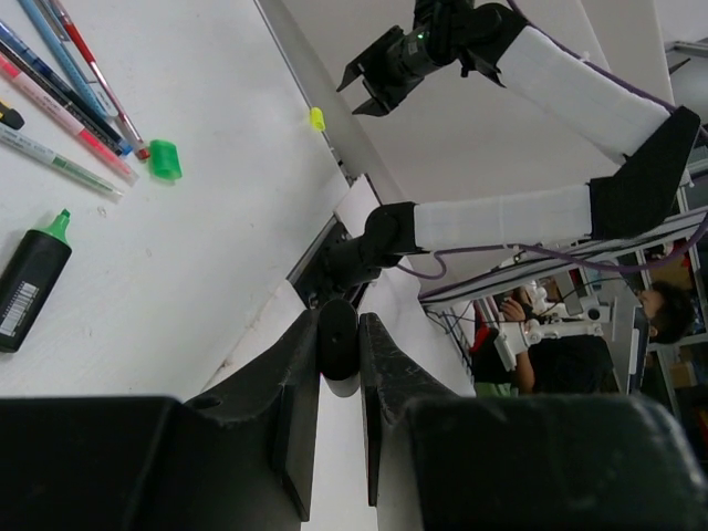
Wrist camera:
<question>I'd like to know which is nearer the camera: the spot at pixel <93, 135> or the spot at pixel <364, 363>.</question>
<answer>The spot at pixel <364, 363>.</answer>
<question>The spot at pixel <564, 221> or the spot at pixel <198, 284>, which one's closer?</question>
<answer>The spot at pixel <198, 284>.</answer>
<question>Compared with the spot at pixel <91, 337>, is the spot at pixel <575, 238> closer to the camera? (yes/no)</question>
<answer>No.</answer>
<question>Is the separation between the spot at pixel <271, 85> and the camera under 1000mm? (yes/no)</question>
<answer>Yes.</answer>
